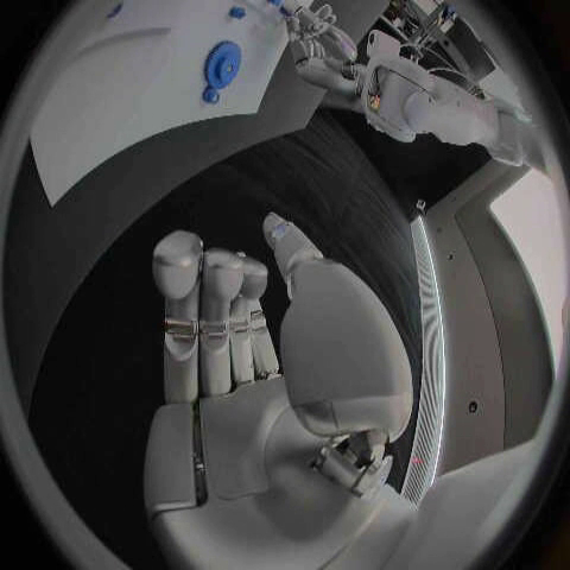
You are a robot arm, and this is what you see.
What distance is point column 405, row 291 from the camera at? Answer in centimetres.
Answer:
about 135.6 cm
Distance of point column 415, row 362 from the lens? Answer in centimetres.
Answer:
about 114.7 cm
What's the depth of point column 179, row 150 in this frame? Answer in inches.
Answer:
about 8.0 in
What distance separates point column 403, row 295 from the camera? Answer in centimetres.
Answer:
about 130.3 cm
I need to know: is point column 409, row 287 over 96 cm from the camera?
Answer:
yes
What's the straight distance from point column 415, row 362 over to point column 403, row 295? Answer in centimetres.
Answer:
about 55.6 cm
